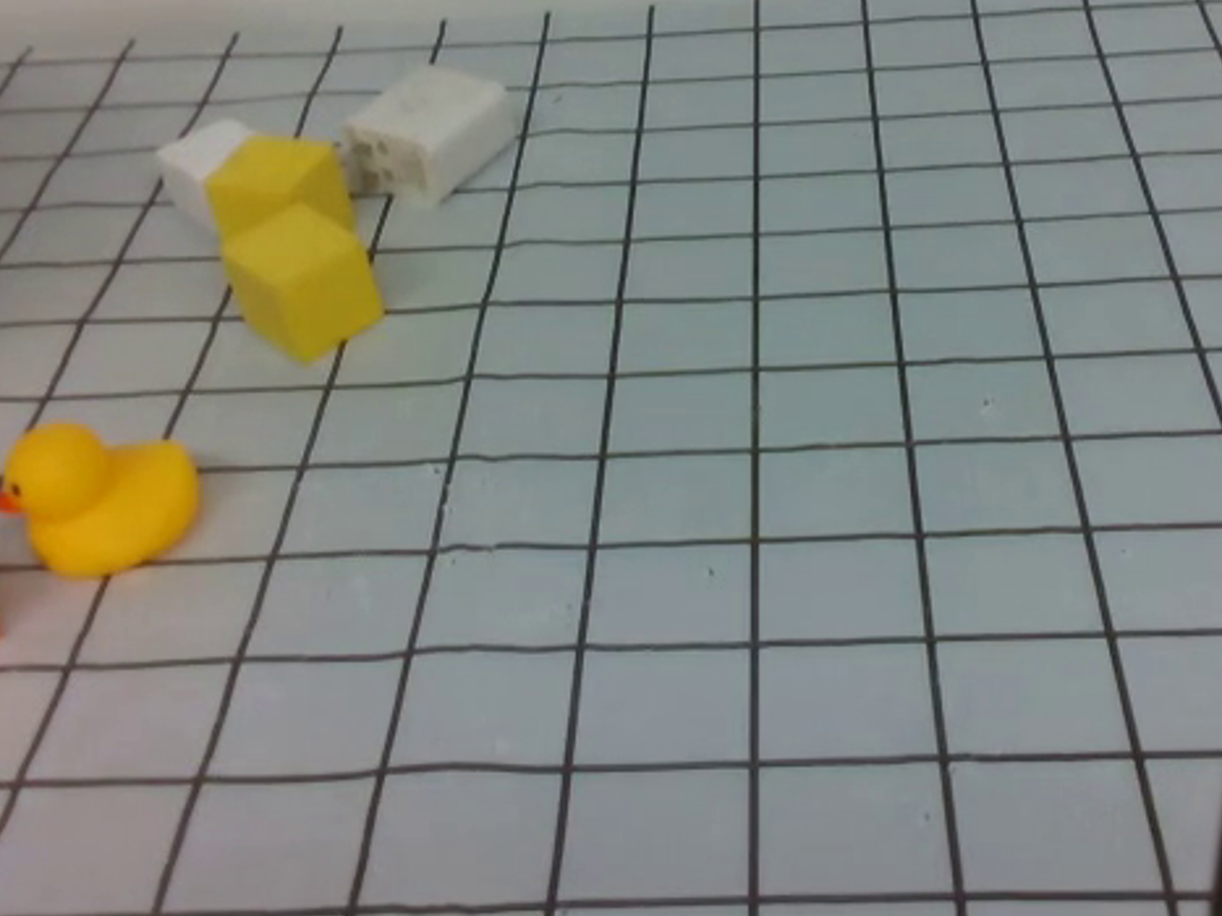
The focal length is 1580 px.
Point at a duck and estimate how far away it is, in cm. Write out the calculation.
Position in the image: (103, 501)
Opposite edges: (83, 578), (107, 446)
Size in the image = √((107 - 83)² + (578 - 446)²) = 134 px
Actual size ≈ 4.0 cm
Depth = focal length · actual size / size in the image = 1580 · 4.0 / 134 = 47.2 cm
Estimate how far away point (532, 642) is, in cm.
45.8
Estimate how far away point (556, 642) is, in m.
0.458
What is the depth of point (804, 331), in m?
0.563
